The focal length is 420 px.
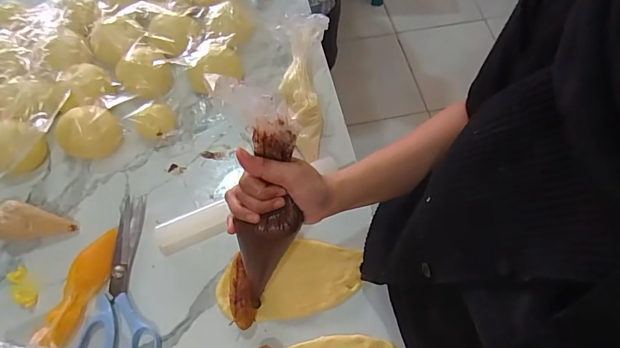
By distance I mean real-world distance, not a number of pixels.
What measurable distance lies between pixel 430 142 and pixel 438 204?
13.2 centimetres

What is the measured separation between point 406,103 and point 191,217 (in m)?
1.315

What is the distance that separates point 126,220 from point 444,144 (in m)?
0.367

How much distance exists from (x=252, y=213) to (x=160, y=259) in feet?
0.554

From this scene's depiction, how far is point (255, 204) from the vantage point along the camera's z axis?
36.8cm

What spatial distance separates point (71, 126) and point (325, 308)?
0.363 metres

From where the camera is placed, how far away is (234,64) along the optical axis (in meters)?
0.570

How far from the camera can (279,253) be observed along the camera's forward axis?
1.307ft

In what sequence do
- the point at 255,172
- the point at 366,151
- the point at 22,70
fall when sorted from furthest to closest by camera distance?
the point at 366,151
the point at 22,70
the point at 255,172

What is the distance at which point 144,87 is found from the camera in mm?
545

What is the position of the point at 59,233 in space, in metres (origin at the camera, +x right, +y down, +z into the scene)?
(-0.283, 0.067, 0.476)

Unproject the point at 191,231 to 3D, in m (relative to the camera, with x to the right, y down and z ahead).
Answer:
(-0.136, 0.066, 0.483)

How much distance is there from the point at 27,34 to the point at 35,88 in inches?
4.20

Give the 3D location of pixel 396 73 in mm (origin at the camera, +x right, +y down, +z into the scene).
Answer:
(352, -411, 1719)

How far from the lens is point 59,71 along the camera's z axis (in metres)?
0.527

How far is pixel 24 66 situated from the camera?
0.526 meters

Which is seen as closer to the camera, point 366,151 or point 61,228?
point 61,228

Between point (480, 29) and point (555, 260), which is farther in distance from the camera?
point (480, 29)

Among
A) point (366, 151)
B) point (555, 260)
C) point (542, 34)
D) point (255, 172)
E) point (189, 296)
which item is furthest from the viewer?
point (366, 151)

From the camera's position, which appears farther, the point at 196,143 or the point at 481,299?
the point at 196,143

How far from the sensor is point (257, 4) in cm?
63.1

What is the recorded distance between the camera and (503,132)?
0.249 m

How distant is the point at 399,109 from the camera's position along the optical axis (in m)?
1.625
